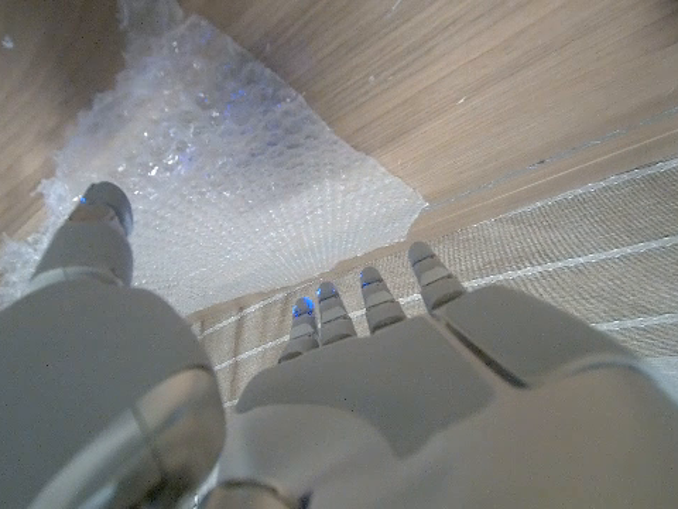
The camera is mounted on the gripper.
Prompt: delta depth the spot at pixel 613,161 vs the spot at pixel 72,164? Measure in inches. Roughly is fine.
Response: Approximately 13 inches.

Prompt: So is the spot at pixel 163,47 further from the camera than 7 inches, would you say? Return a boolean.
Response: false

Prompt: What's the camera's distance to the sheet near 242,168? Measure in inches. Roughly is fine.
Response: Approximately 7 inches.

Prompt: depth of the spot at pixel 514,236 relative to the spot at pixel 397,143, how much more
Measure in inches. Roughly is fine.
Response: The spot at pixel 514,236 sits 16 inches further back.

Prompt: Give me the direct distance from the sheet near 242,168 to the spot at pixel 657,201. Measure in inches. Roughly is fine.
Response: approx 26 inches

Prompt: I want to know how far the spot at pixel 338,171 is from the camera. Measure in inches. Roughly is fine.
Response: Maybe 9 inches.

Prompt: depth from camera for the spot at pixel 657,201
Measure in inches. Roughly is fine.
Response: Somewhere near 22 inches.

